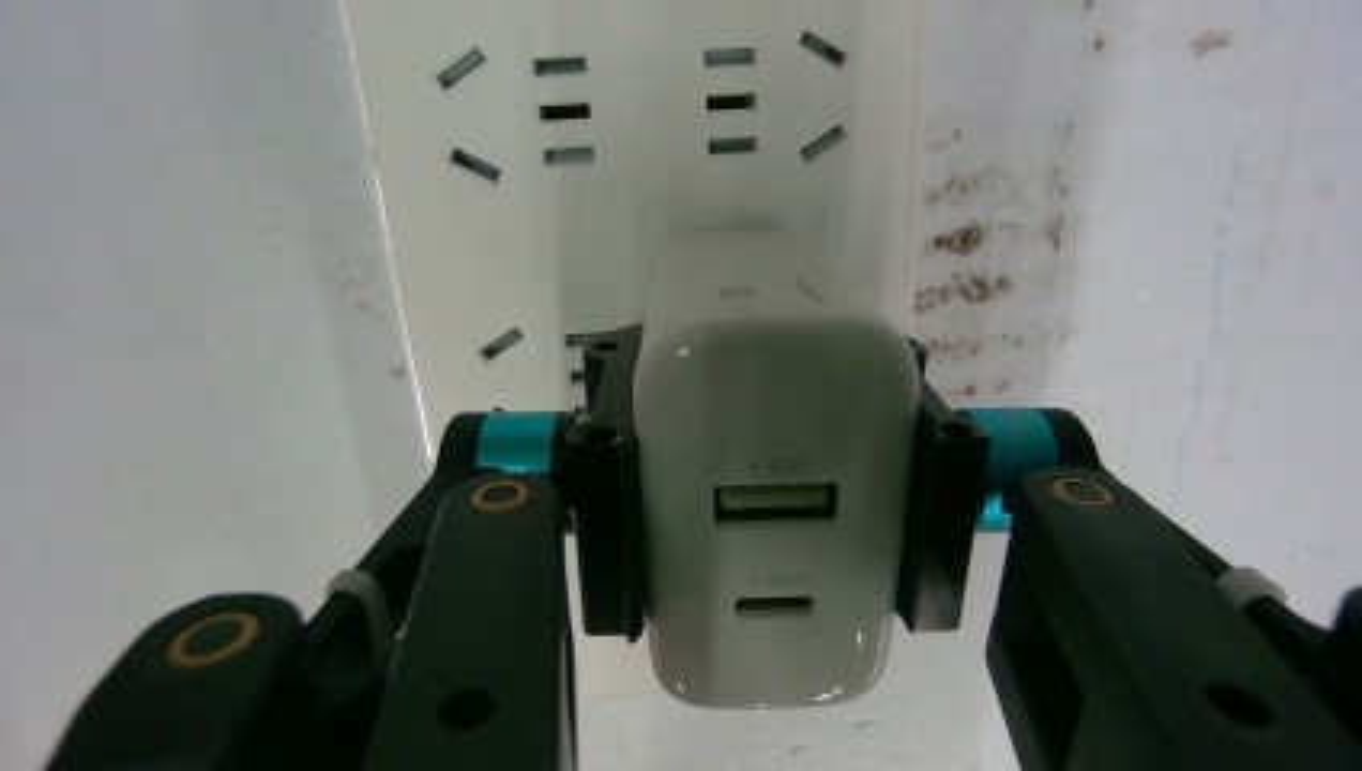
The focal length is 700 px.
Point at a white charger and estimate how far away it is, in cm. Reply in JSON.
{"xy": [778, 371], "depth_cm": 7.6}
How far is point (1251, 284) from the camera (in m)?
0.155
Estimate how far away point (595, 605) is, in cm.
8.6
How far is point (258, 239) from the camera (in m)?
0.134
